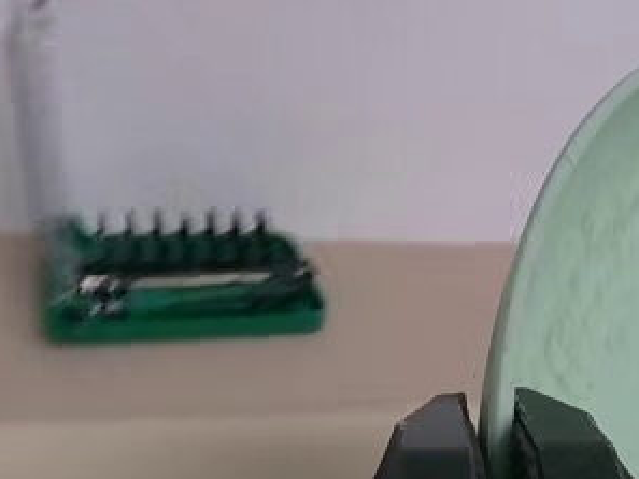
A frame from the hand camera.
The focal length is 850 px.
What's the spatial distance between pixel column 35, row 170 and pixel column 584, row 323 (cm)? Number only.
46.1
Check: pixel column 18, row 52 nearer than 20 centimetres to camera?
no
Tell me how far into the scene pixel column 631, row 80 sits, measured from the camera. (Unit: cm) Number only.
13.8
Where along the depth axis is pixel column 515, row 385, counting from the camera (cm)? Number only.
9.8
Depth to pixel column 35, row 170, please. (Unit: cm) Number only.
53.5
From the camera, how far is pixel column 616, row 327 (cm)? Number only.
13.1
